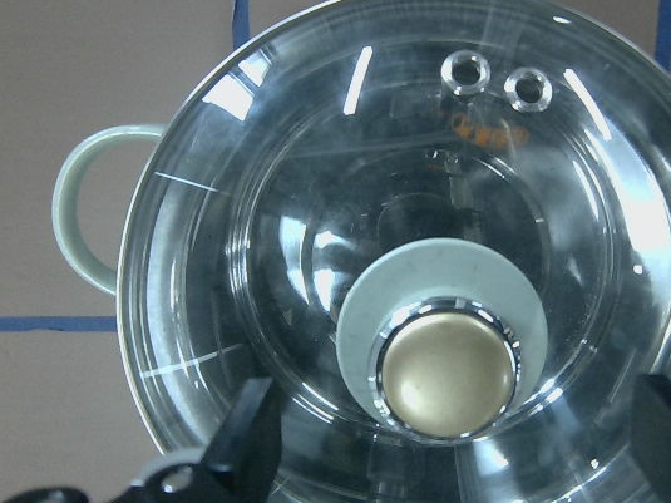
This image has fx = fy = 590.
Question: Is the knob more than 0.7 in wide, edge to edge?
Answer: Yes

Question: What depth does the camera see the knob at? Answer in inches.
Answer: 6.3 in

